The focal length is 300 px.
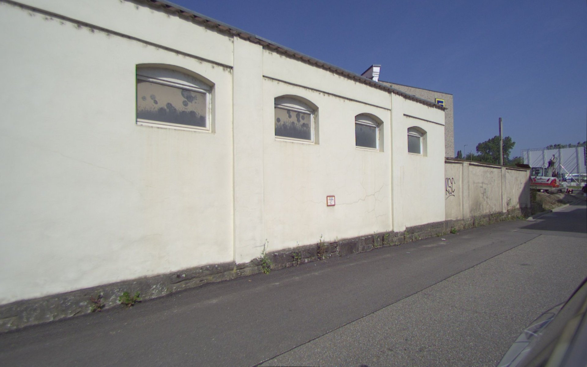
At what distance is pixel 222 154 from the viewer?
16.0ft

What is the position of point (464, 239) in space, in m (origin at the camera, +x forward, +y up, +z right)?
(8.81, -1.65, 5.08)

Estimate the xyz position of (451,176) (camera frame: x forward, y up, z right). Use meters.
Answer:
(10.17, 0.10, 5.41)

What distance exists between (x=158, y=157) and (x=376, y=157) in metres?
5.24

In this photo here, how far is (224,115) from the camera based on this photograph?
16.2 ft

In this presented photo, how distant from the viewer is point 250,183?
515 centimetres

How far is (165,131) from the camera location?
4318 millimetres

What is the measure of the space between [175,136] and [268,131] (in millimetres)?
1710

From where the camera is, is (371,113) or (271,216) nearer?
(271,216)

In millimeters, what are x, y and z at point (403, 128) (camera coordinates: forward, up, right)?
(8301, 1354, 3122)

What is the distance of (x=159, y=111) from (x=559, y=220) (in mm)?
17090

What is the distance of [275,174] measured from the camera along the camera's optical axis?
220 inches

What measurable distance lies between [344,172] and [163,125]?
395cm

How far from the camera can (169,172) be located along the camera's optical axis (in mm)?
4344

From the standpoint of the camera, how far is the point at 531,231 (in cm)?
1002

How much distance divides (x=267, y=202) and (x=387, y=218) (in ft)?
12.5

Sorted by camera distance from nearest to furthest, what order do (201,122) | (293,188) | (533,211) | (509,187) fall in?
(201,122) < (293,188) < (509,187) < (533,211)

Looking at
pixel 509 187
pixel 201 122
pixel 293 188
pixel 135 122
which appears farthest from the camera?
pixel 509 187

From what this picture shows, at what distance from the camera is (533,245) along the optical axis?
772 cm

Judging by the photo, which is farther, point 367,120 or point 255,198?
point 367,120

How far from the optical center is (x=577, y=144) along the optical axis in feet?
120

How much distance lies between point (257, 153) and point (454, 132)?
209 ft

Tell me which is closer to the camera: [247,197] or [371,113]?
[247,197]
